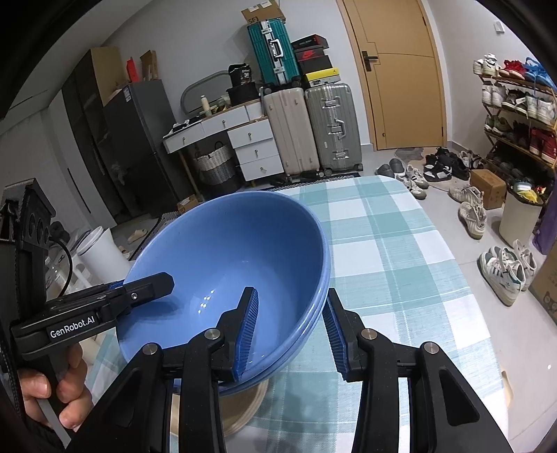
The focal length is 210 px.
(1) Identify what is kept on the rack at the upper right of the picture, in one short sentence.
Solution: The rack at the upper right holds pairs of shoes.
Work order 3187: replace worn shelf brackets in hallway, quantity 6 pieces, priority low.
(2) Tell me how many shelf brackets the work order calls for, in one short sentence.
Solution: The work order calls for 6 shelf brackets.
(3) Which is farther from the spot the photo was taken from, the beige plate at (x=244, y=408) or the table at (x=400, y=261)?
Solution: the table
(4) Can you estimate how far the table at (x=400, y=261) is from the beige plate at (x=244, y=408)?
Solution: 328 mm
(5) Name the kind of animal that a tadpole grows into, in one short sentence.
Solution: A tadpole grows into an amphibian such as a frog or toad.
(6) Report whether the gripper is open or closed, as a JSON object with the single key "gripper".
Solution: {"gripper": "open"}
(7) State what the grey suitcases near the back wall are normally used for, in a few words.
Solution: Carrying belongings when travelling
